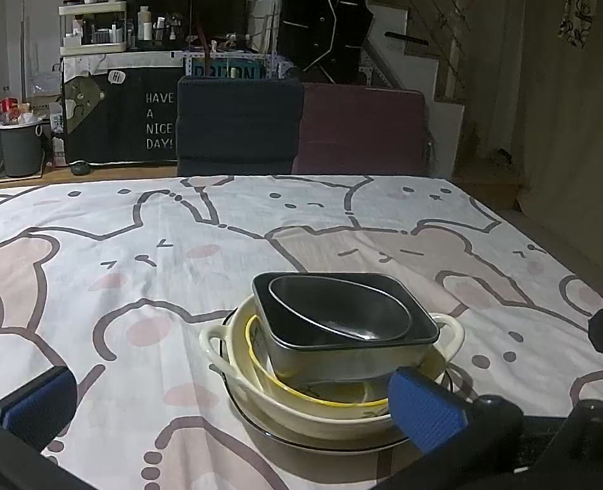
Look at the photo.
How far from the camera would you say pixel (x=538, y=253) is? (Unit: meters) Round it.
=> I'd estimate 0.73m.
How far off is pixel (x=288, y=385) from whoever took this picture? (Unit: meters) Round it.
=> 0.33m or so.
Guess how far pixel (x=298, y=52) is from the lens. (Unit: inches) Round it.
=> About 86in from the camera.
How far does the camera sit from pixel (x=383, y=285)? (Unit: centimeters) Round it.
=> Looks like 41cm.
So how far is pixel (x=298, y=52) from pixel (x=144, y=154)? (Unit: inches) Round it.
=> Approximately 37in.
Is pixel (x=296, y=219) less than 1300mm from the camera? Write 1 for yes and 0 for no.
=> 1
